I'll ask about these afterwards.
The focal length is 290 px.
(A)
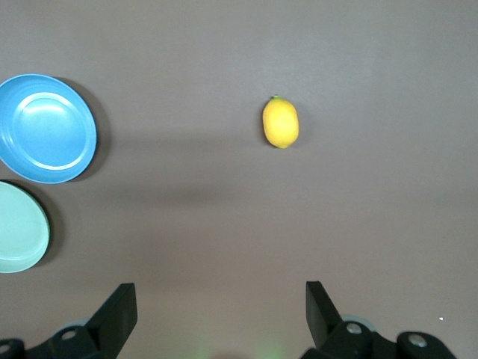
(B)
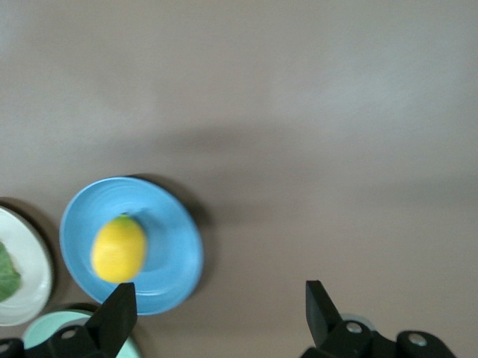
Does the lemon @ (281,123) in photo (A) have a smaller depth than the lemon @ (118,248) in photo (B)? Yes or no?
no
